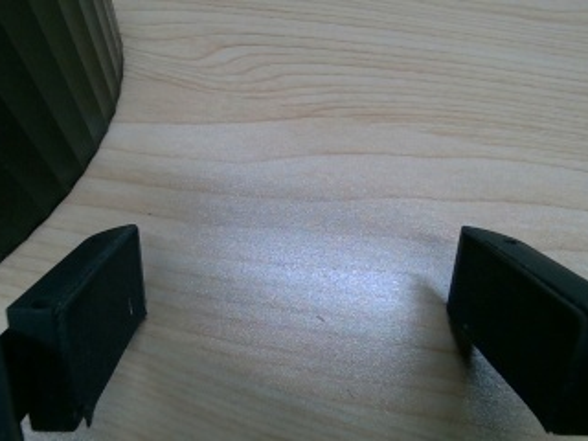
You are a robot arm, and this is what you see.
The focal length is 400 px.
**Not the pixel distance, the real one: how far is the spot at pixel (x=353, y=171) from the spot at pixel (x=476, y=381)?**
65 millimetres

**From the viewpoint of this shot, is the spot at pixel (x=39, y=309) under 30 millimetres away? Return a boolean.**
false

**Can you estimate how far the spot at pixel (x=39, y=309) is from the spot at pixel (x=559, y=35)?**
196 millimetres

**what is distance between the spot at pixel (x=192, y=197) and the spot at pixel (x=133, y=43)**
74 millimetres

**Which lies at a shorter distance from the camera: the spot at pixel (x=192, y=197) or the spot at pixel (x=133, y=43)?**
the spot at pixel (x=192, y=197)

